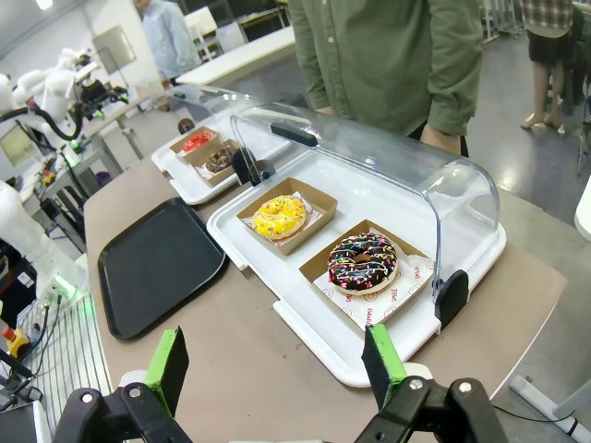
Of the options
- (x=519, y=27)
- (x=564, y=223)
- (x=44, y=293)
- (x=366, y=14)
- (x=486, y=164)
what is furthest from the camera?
(x=519, y=27)

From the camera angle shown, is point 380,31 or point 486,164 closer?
point 380,31

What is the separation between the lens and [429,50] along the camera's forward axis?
0.545 meters

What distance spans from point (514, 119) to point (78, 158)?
3.096 meters

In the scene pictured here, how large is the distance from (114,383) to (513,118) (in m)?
2.718

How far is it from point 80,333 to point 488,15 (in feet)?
16.645

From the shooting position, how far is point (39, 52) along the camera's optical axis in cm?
343.4

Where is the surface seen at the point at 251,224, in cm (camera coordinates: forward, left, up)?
(59.1, 7.9, 0.6)

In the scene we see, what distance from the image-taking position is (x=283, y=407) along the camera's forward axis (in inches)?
13.98

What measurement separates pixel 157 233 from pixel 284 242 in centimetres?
33.8

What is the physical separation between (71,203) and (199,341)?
2314mm

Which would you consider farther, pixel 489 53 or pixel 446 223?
pixel 489 53

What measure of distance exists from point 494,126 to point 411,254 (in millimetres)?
2190

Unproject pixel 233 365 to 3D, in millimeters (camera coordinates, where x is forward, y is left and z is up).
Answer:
(415, 84, -184)

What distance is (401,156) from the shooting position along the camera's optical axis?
0.314 meters

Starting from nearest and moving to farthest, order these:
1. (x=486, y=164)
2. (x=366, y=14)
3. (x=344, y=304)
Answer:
(x=344, y=304) → (x=366, y=14) → (x=486, y=164)

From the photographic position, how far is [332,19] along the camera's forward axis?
0.588 meters

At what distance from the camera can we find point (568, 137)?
169.4cm

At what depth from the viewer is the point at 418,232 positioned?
1.581 ft

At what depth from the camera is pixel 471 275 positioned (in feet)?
1.217

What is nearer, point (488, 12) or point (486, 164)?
point (486, 164)

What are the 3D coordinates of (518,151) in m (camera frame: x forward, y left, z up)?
(1.775, -1.430, 0.492)

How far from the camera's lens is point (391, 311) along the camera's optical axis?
376mm
